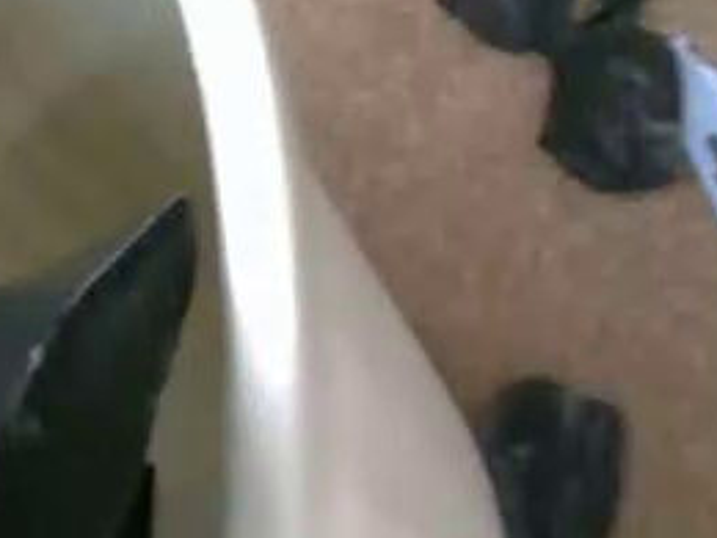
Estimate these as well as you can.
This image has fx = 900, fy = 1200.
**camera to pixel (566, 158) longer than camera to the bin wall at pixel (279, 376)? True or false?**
True

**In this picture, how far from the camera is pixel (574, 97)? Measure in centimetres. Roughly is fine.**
39 centimetres

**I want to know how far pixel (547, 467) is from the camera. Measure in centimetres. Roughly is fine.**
36 centimetres

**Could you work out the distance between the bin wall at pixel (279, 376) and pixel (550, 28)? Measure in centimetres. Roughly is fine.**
33 centimetres

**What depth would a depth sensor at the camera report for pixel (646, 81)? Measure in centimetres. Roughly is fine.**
38 centimetres

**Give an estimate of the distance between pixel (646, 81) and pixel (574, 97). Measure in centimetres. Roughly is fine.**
3 centimetres

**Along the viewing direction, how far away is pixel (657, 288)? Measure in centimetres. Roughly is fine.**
36 centimetres

